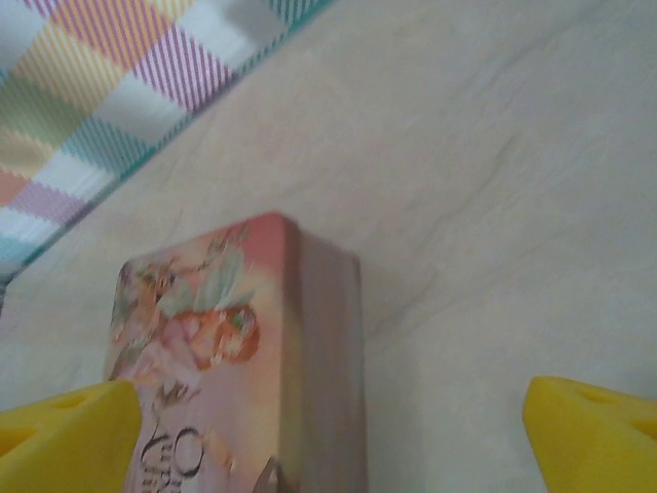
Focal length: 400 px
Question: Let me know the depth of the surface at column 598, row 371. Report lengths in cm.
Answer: approx. 19.5 cm

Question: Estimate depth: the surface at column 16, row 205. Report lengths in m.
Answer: approx. 0.638 m

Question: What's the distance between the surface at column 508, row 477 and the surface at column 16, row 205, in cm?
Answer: approx. 75.0 cm

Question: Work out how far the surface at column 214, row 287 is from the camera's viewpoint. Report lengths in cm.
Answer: approx. 25.2 cm

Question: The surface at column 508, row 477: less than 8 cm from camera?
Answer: no

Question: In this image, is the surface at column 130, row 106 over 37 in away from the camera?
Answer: no

